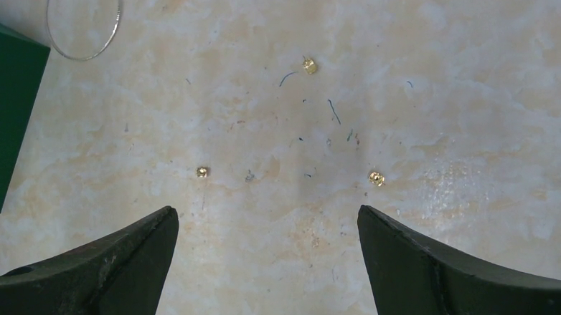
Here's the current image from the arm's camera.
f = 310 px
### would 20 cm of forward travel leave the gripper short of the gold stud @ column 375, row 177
No

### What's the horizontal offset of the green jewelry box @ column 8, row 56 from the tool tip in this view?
Left 28.8 cm

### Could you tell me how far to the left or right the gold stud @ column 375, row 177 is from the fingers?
Right 9.1 cm

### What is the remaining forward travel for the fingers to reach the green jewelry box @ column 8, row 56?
23.1 cm

